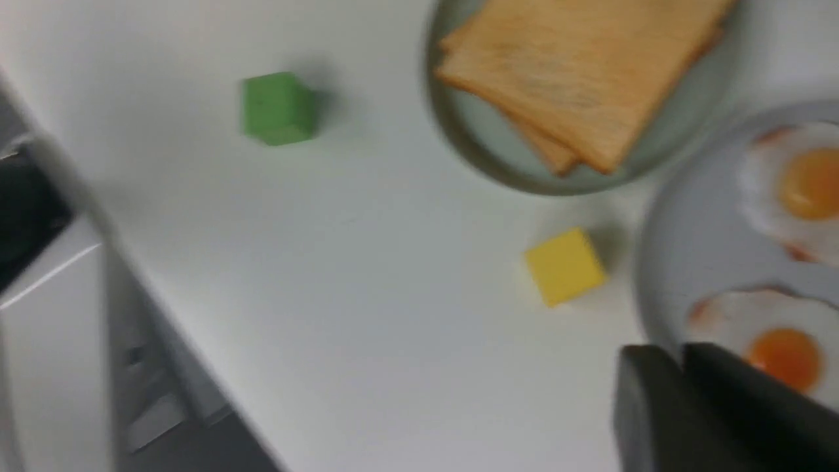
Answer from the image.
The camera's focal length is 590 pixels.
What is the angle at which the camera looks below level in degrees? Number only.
74

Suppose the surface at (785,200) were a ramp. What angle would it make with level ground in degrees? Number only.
12

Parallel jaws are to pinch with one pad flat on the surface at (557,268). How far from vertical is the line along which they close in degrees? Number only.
1

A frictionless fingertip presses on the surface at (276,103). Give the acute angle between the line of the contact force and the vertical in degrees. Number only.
2

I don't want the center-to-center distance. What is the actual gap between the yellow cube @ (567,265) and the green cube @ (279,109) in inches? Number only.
6.5

